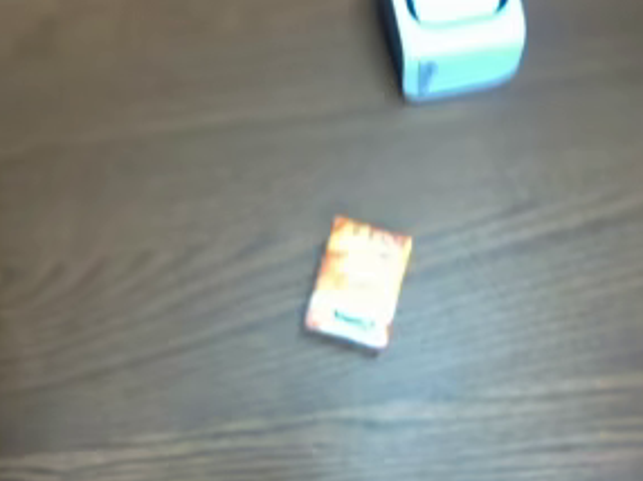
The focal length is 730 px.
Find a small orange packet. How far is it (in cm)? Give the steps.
Pixel: (369, 250)
Opposite edges: (344, 338), (377, 228)
Span in pixels = √((377 - 344)² + (338 - 228)²) = 115 px
Actual span ≈ 7.3 cm
Distance = focal length × actual span / span in pixels = 730 × 7.3 / 115 = 46.3 cm
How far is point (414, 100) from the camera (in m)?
0.55
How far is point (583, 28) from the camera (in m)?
0.58
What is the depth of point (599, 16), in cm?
58.5
